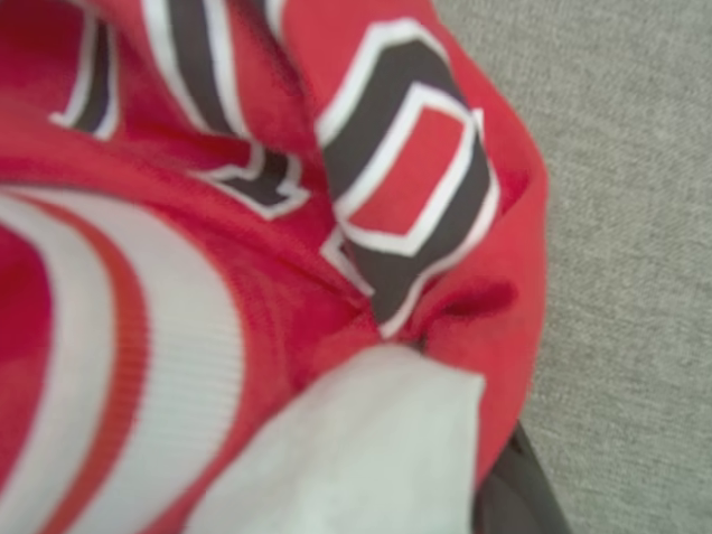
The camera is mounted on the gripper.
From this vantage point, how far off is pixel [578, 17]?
112 millimetres

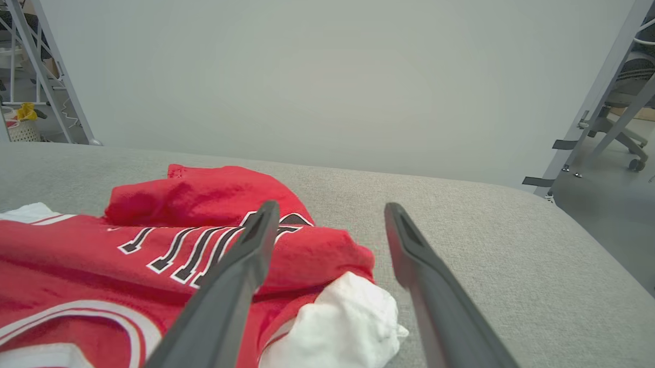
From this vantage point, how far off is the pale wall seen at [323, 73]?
544 millimetres

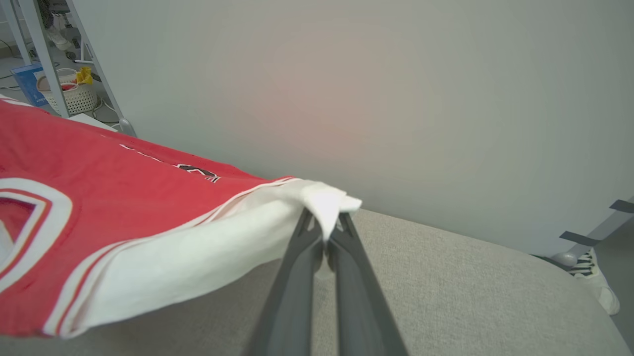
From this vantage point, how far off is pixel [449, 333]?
229 millimetres

